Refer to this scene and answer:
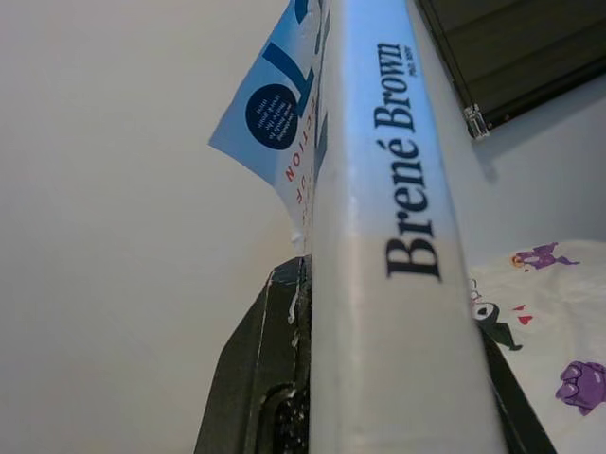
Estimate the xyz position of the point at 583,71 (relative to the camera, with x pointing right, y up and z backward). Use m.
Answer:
(0.638, 0.356, -0.864)

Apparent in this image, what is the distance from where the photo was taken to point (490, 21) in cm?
82.6

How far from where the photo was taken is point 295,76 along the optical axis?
14.7 centimetres

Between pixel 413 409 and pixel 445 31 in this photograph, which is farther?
pixel 445 31

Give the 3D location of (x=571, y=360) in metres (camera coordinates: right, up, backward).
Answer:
(0.352, -0.174, -0.500)

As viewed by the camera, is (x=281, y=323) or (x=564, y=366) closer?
(x=281, y=323)

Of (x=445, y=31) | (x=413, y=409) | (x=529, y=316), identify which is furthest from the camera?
(x=445, y=31)

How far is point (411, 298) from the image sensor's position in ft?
0.18

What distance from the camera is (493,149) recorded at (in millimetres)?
858

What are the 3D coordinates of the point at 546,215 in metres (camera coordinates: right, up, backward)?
(0.566, 0.030, -0.884)

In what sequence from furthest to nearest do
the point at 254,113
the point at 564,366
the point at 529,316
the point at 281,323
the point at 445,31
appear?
the point at 445,31 → the point at 529,316 → the point at 564,366 → the point at 254,113 → the point at 281,323

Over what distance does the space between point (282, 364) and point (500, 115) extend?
938 mm

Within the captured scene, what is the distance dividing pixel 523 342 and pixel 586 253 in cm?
30.5

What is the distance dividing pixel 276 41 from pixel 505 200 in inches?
33.92

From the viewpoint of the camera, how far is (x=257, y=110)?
6.13 inches

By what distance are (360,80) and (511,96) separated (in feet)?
3.07

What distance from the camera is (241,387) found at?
0.06 metres

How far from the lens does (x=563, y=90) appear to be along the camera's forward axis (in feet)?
2.83

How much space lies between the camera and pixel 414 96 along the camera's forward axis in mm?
68

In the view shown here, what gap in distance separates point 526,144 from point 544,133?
52mm

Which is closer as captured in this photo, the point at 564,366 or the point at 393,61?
the point at 393,61

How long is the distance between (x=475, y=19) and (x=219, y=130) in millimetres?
875

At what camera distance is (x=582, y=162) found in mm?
891
